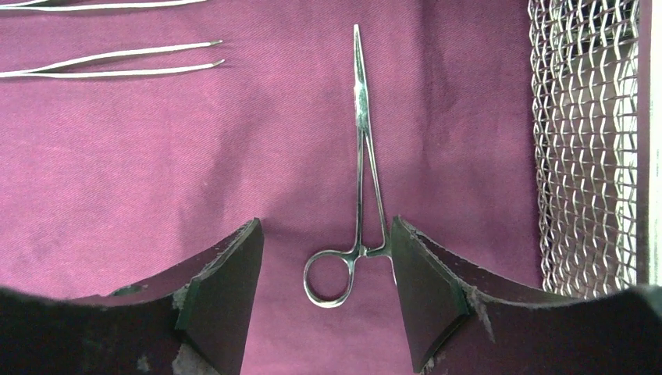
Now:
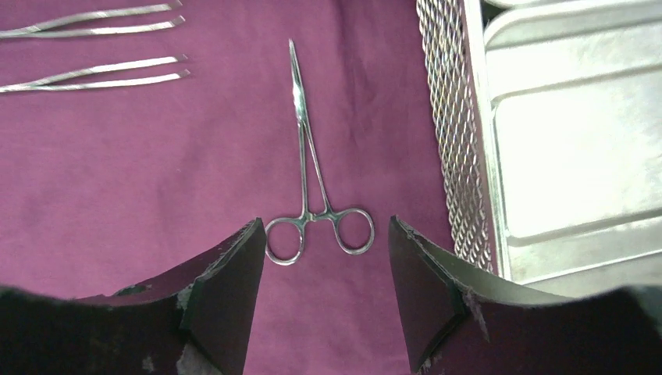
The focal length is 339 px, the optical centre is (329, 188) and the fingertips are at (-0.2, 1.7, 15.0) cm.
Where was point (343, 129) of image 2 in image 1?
[413, 142]
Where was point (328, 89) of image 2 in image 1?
[398, 90]
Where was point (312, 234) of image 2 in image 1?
[364, 272]
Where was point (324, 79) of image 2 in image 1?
[394, 76]
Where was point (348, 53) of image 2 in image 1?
[427, 43]
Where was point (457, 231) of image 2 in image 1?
[552, 275]
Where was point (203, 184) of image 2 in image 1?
[234, 202]
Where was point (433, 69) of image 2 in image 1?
[544, 65]
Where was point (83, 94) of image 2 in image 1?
[97, 83]
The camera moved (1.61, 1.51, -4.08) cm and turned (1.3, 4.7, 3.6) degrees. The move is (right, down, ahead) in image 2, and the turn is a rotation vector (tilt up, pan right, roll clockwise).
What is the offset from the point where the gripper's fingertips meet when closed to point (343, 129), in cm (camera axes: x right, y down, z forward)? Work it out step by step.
Match in image 1: (413, 142)
Lens distortion: small
Without the rotation = (413, 142) rotated by (-1.3, -4.7, -3.6) degrees = (381, 146)
Shift in x = 381 - 343 = 38 px
Pixels from centre = 381 - 329 = 52 px
Depth = (focal length * move right - pixels from centre * move ahead) / shift = (339 * 1.61 - 52 * (-4.08)) / 38 = (545.79 - (-212.16)) / 38 = 757.95 / 38 = 19.9 cm
Right of the camera = (x - centre x) * depth / focal length = (343 - 329) * 19.9 / 339 = 0.8 cm
Down from the camera = (y - centre y) * depth / focal length = (129 - 188) * 19.9 / 339 = -3.5 cm
Offset = (right, down, depth) - fingertips = (0.8, -3.5, 19.9) - (-0.2, 1.7, 15.0) = (1.0, -5.2, 4.9) cm
Would the fingertips close on that exact spot? no
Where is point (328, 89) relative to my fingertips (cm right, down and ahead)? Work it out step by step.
Match in image 1: (398, 90)
Lens distortion: small
Without the rotation = (398, 90) rotated by (-1.3, -4.7, -3.6) degrees = (363, 96)
Shift in x = 363 - 328 = 35 px
Pixels from centre = 363 - 329 = 34 px
Depth = (focal length * move right - pixels from centre * move ahead) / shift = (339 * 1.61 - 34 * (-4.08)) / 35 = (545.79 - (-138.72)) / 35 = 684.51 / 35 = 19.6 cm
Right of the camera = (x - centre x) * depth / focal length = (328 - 329) * 19.6 / 339 = -0.1 cm
Down from the camera = (y - centre y) * depth / focal length = (89 - 188) * 19.6 / 339 = -5.7 cm
Offset = (right, down, depth) - fingertips = (-0.1, -5.7, 19.6) - (-0.2, 1.7, 15.0) = (0.1, -7.4, 4.6) cm
Would the fingertips close on that exact spot? no
